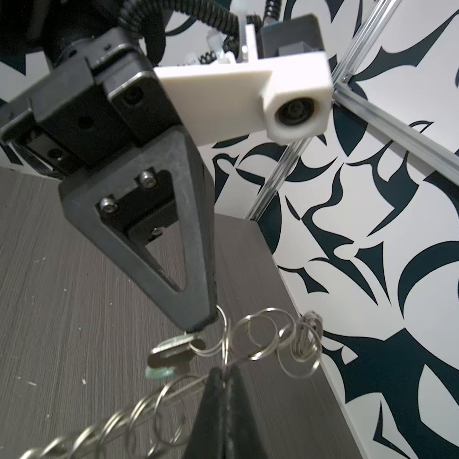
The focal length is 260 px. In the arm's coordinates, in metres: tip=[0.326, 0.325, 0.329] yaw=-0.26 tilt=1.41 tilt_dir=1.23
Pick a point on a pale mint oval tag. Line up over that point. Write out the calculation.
Pale mint oval tag: at (169, 352)
Where the gripper would land: below the image
Gap right in the image ≈ -0.019 m
Gap up in the image ≈ 0.012 m
Image right, in the arm's axes = (cos(yaw), sin(yaw)) = (cos(-0.26), sin(-0.26)) = (0.966, -0.257)
Image up, in the arm's axes = (-sin(yaw), cos(yaw)) = (0.257, 0.966)
Move = gap right * image right + gap up * image up = -0.019 * (0.966, -0.257) + 0.012 * (0.257, 0.966) = (-0.015, 0.016) m
Goal = tip + move = (0.326, 0.325) + (-0.015, 0.016) = (0.311, 0.341) m
Distance to move = sqrt((-0.015)^2 + 0.016^2) = 0.022 m
Lined up before the move (within 0.02 m)? 0.022 >= 0.02, so no
